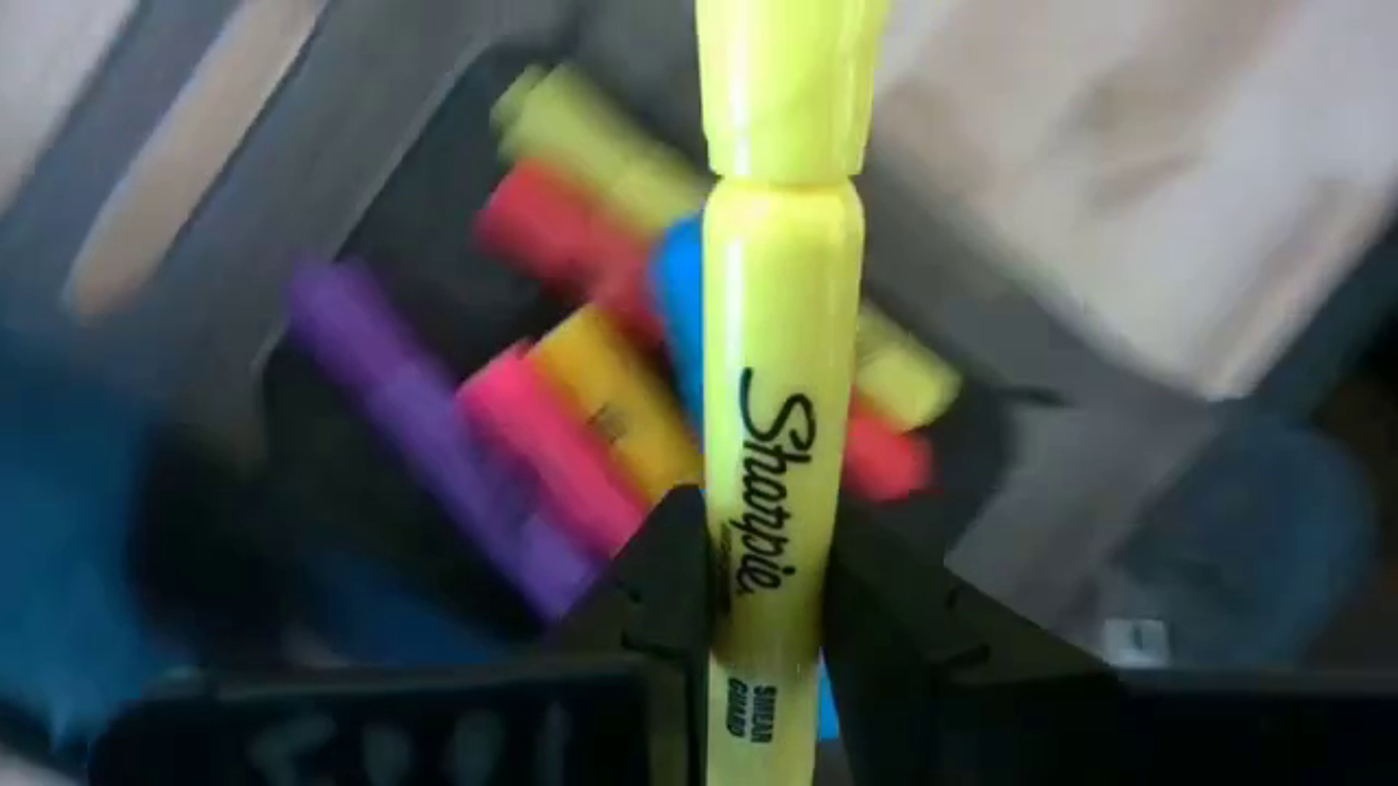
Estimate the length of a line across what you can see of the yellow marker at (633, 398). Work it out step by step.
Actual span ≈ 1.8 cm
Edges: (595, 430), (658, 379)
Span in pixels = √((658 - 595)² + (430 - 379)²) = 81 px
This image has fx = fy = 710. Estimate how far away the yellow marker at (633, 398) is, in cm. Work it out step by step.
Depth = focal length × actual span / span in pixels = 710 × 1.8 / 81 = 15.8 cm
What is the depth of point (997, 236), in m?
0.186
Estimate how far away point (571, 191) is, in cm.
15.6
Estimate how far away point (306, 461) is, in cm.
16.6
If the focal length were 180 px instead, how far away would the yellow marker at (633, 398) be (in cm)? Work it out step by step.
Depth = focal length × actual span / span in pixels = 180 × 1.8 / 81 = 4.0 cm
